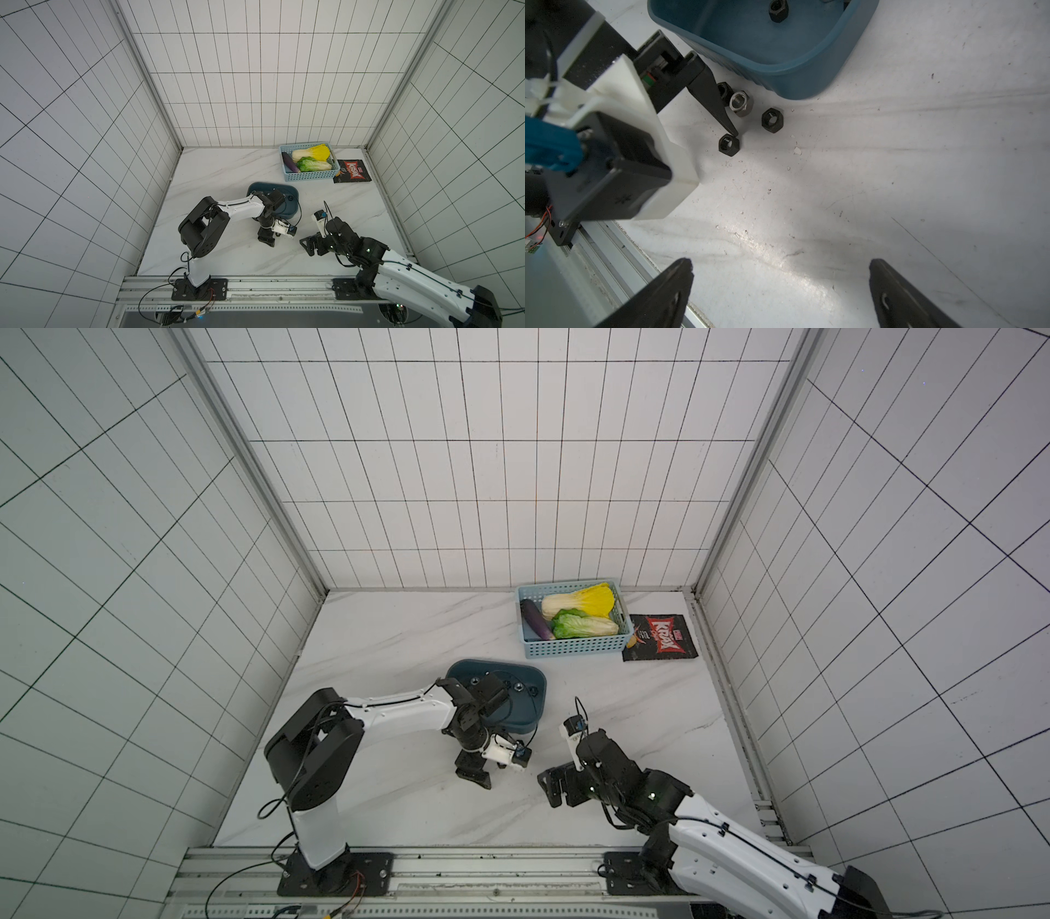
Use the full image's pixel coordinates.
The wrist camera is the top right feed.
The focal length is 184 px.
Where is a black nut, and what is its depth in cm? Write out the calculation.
Pixel: (777, 11)
Edges: (768, 11), (788, 11)
Size in pixels = 788 - 768 = 20 px
True size ≈ 2.4 cm
Distance from the camera = focal length * true size / size in pixels = 184 * 2.4 / 20 = 22.1 cm
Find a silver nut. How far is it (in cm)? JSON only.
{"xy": [741, 103], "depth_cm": 21.4}
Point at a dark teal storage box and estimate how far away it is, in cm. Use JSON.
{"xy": [803, 82], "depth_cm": 15.6}
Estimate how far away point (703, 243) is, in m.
0.201
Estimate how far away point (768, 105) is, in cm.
20.8
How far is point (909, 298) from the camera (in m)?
0.069
